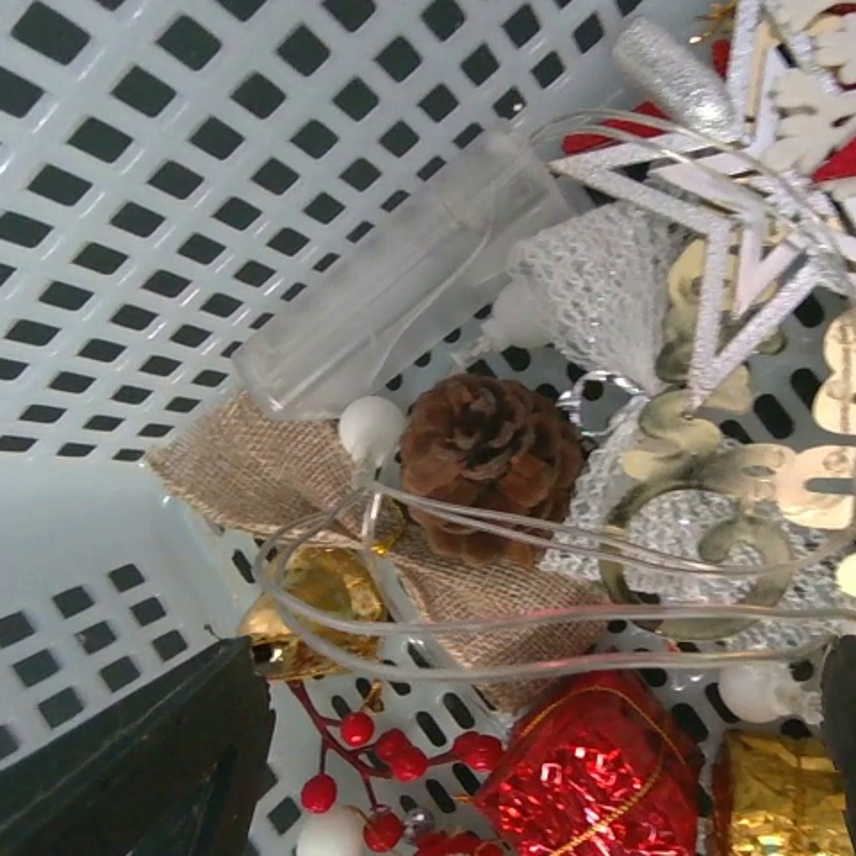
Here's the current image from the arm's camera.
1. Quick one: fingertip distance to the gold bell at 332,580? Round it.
9 centimeters
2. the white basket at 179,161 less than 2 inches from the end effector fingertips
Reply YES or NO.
NO
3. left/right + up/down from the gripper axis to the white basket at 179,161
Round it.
left by 6 centimeters, then up by 6 centimeters
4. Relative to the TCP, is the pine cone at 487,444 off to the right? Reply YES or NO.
NO
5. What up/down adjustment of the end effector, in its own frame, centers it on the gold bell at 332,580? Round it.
down by 4 centimeters
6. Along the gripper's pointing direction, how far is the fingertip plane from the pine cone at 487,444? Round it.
5 centimeters
